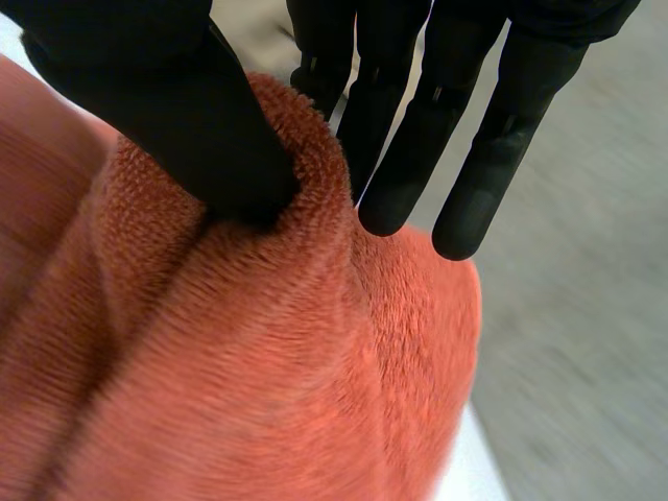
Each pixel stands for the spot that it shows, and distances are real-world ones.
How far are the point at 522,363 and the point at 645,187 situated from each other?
1.031 ft

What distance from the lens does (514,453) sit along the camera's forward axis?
596 mm

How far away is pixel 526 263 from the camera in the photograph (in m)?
0.651

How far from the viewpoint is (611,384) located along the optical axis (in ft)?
1.830

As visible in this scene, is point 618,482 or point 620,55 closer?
point 618,482

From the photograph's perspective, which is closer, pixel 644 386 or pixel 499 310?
pixel 644 386

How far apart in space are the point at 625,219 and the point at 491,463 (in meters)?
0.408

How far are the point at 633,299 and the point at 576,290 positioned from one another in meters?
0.069

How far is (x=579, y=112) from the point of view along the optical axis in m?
0.665

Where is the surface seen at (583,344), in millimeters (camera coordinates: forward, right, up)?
(585, 364, -140)

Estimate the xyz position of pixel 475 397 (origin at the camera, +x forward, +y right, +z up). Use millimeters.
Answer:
(641, 227, -235)

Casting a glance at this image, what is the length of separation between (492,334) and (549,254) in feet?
0.505

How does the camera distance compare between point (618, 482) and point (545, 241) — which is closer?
point (618, 482)

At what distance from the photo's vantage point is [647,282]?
1.853ft

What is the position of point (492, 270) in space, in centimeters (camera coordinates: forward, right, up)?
(67.5, 26.6, -3.9)

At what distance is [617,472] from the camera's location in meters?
0.533

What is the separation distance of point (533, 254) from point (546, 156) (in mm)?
167

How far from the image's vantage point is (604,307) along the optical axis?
22.98 inches

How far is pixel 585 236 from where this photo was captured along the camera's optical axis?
0.618 meters

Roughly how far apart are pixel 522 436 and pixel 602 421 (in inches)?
4.22

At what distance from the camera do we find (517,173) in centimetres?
69.1
